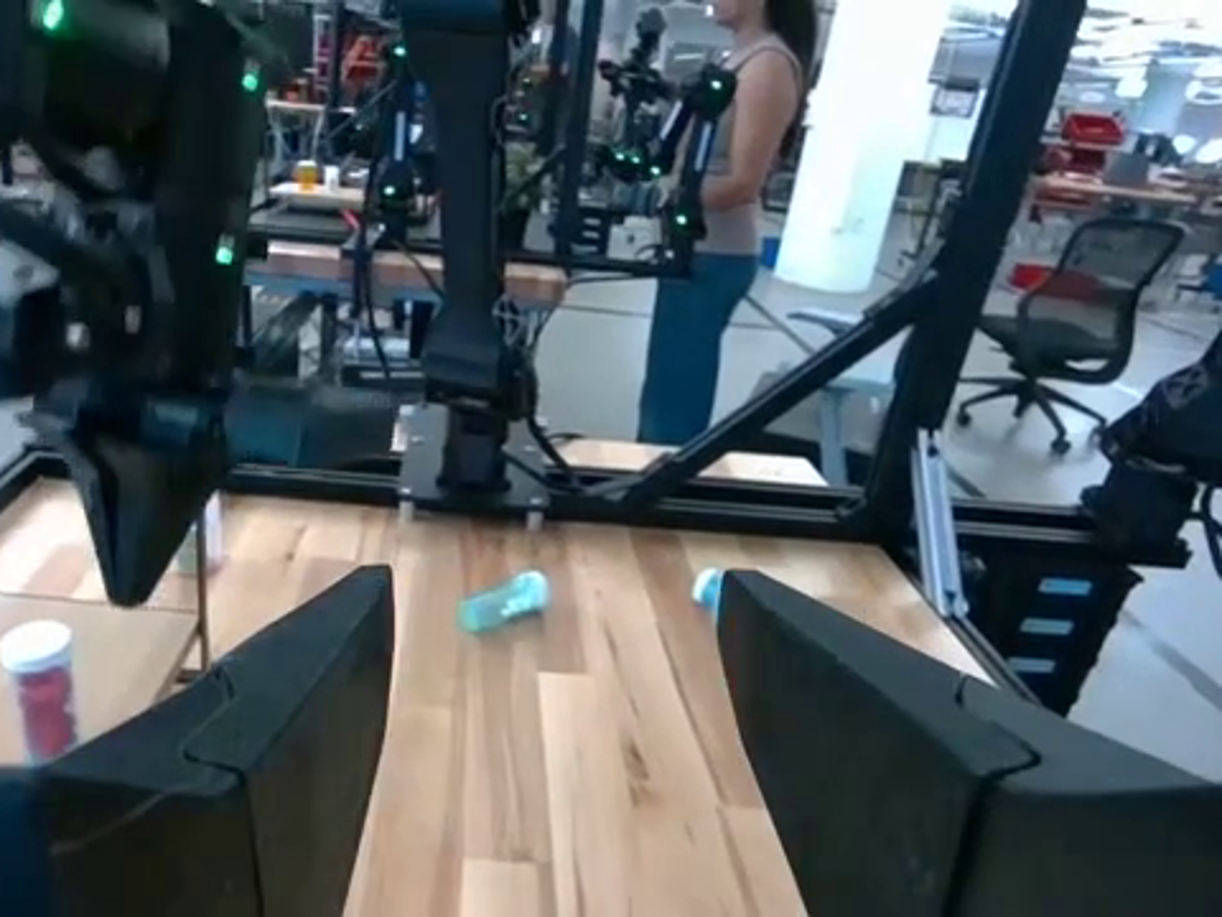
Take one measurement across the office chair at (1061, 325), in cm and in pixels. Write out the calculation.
Real size: about 85.7 cm
Opposite edges: (1021, 417), (1110, 214)
Size in pixels = sqrt((1110 - 1021)^2 + (417 - 214)^2) = 222 px
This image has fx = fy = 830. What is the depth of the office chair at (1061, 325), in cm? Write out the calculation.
Depth = focal length * real size / size in pixels = 830 * 85.7 / 222 = 320.4 cm
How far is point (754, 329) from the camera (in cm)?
391.4
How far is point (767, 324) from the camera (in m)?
3.995
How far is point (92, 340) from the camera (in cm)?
24.3
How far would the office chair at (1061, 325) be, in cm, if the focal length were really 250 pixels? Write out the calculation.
Depth = focal length * real size / size in pixels = 250 * 85.7 / 222 = 96.5 cm
